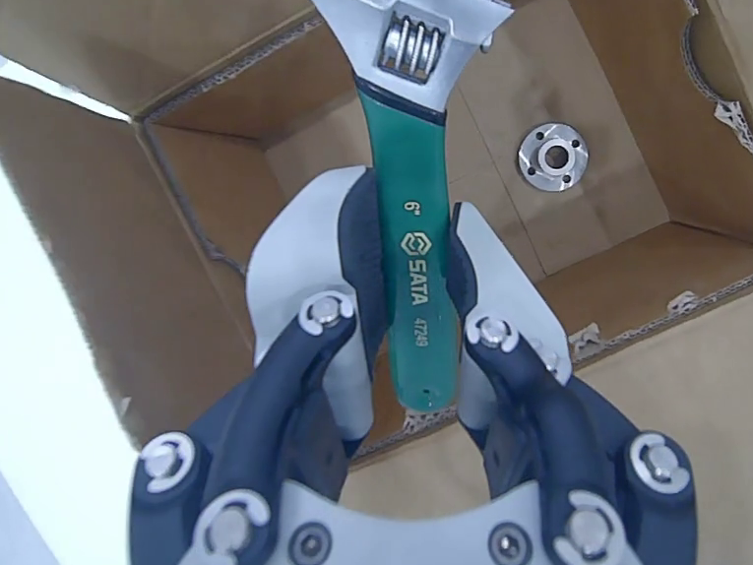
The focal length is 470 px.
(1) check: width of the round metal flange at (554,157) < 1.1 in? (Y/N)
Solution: N.
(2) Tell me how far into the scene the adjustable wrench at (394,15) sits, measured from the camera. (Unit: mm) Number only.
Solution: 100
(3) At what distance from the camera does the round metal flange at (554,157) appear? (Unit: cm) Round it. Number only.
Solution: 40
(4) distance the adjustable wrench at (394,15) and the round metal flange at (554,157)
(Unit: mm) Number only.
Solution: 323
